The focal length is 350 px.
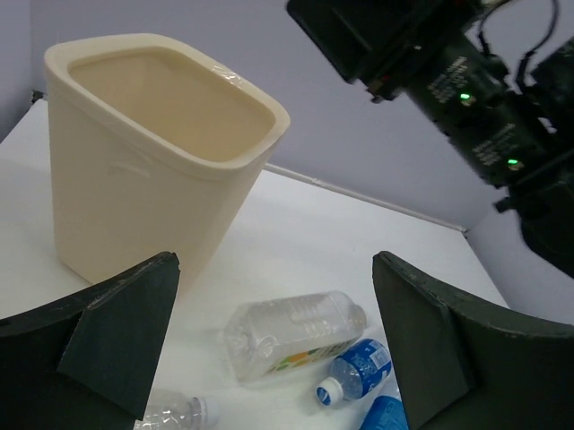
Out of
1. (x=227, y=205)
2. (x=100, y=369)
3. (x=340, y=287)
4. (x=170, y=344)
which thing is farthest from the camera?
(x=340, y=287)

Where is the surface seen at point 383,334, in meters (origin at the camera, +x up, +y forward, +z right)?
(-0.198, 0.605, 0.162)

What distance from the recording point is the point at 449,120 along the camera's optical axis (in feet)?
0.834

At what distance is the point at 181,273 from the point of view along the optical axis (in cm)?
39.7

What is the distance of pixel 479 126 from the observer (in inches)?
9.75

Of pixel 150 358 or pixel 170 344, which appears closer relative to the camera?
pixel 150 358

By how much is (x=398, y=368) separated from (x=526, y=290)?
97.2 centimetres

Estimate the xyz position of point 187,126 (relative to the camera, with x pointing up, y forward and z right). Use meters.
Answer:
(0.127, 0.477, -0.139)

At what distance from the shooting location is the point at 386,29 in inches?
8.71

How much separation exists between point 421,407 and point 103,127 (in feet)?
0.952

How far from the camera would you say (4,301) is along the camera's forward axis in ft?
1.267

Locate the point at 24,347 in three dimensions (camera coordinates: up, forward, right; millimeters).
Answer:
(-23, 63, -48)

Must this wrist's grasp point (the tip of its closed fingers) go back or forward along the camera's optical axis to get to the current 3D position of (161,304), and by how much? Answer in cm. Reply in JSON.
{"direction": "back", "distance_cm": 1.9}

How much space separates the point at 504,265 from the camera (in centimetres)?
96.4

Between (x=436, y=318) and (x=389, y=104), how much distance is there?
0.756m

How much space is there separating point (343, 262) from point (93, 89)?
50.8 cm

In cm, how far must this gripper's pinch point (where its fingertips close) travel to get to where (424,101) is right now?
18.3

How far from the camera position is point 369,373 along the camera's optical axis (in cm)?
46.6

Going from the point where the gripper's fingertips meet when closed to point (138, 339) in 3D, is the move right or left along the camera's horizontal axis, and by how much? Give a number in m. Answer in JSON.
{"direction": "left", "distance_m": 0.042}

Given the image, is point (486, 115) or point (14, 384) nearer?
point (14, 384)

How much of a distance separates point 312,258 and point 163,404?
362 millimetres

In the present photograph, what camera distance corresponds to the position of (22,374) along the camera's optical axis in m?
0.063

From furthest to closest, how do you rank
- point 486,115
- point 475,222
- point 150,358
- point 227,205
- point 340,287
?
point 475,222 > point 340,287 > point 227,205 > point 486,115 > point 150,358

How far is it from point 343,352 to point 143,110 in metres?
0.428

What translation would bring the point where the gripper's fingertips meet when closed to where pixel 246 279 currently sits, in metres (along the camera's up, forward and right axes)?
(-0.078, 0.412, -0.064)

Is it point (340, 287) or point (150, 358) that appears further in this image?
point (340, 287)

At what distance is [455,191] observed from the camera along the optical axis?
3.205 ft
